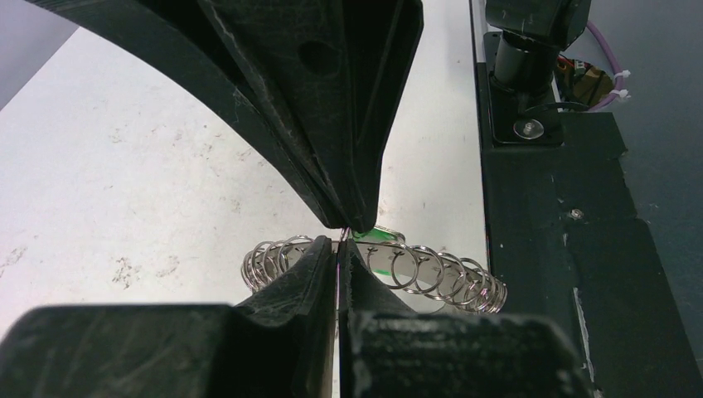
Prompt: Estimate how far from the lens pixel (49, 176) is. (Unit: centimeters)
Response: 45cm

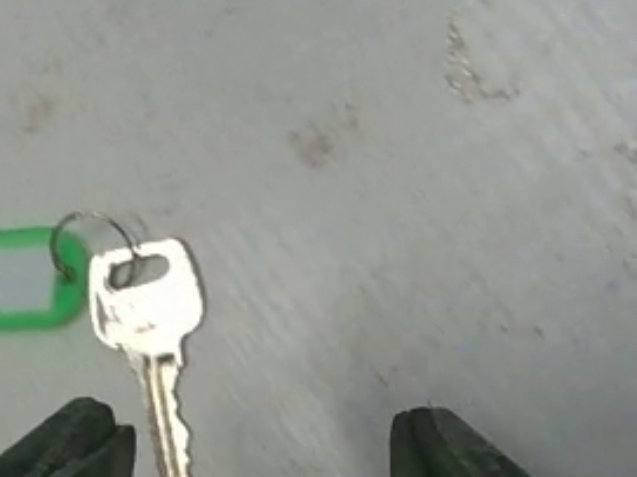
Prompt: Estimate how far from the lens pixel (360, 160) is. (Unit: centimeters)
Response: 19cm

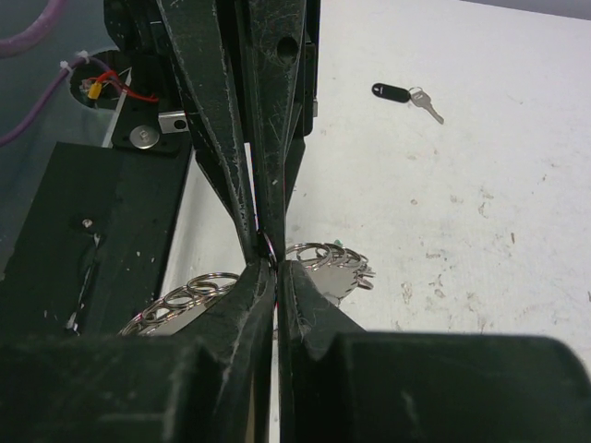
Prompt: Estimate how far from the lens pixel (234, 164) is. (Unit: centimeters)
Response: 14cm

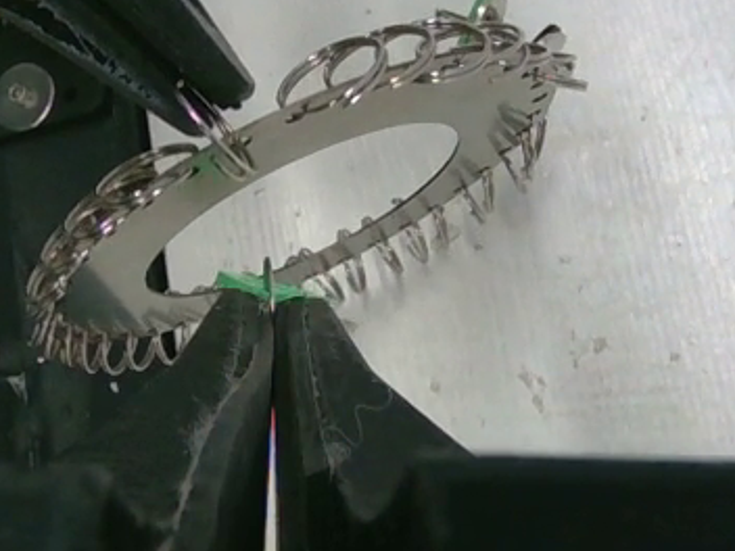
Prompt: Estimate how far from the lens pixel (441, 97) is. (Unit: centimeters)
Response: 18cm

